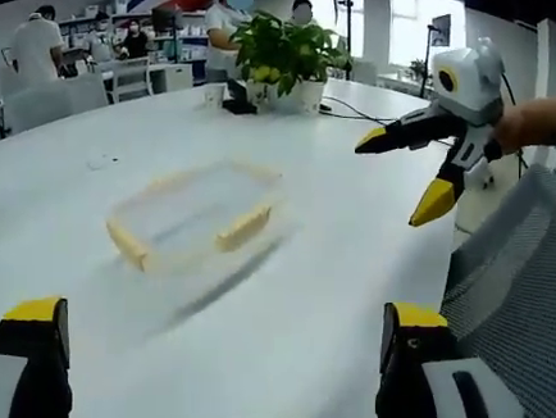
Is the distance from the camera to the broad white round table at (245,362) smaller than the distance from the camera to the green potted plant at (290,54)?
yep
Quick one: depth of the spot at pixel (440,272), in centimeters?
Roughly 29.0 centimeters.
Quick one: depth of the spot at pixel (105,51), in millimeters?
It's about 3567 millimeters away.
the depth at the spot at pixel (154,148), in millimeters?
527 millimeters.
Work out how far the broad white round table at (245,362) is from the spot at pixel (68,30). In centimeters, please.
630.2 centimeters or so.
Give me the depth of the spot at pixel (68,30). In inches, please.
Estimated at 130.4 inches.
